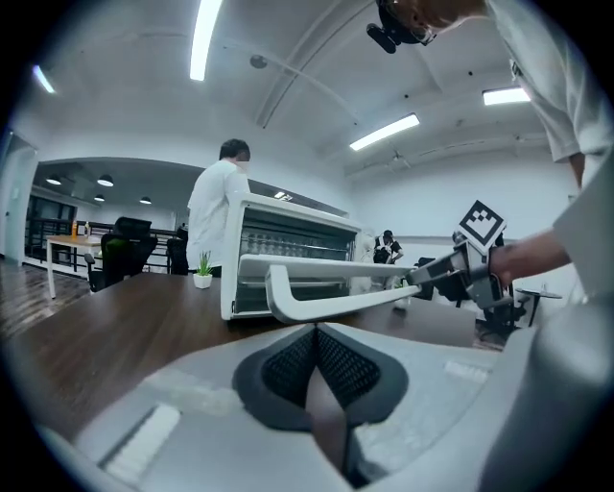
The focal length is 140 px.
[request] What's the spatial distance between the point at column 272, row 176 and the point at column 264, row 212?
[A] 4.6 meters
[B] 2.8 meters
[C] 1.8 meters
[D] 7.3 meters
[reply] B
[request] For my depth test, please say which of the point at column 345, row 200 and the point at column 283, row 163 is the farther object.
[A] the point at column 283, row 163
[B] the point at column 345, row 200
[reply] B
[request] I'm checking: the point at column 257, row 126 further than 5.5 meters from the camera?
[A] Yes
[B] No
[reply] B
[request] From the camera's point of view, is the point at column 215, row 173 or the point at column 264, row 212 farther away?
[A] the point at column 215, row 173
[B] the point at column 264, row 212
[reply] A
